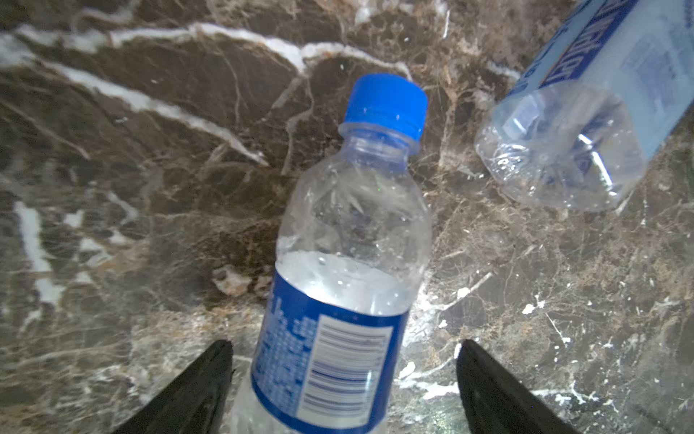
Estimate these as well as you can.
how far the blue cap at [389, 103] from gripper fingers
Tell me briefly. Distance is 9.0 centimetres.
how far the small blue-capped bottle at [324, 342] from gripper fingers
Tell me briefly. Distance is 2.6 centimetres.
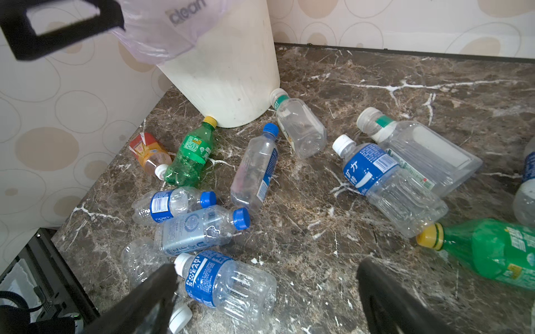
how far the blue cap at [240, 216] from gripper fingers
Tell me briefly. Distance is 21.2 centimetres.
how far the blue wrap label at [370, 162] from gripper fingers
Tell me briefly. Distance is 22.5 centimetres.
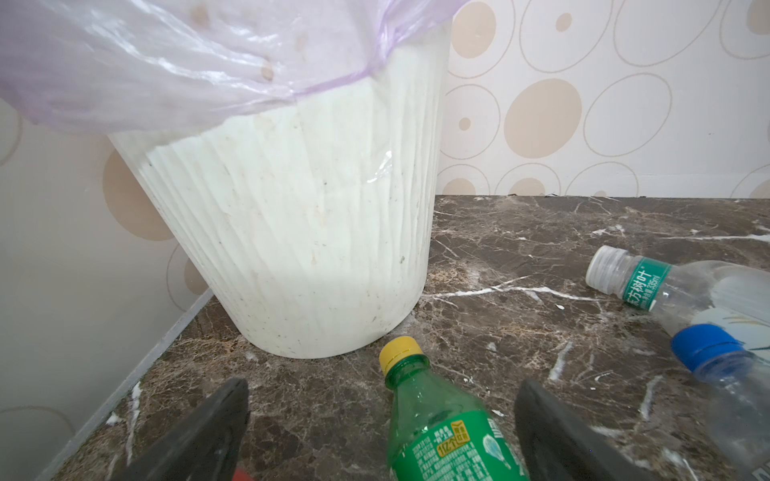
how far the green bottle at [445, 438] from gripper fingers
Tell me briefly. Distance is 5.5 centimetres.
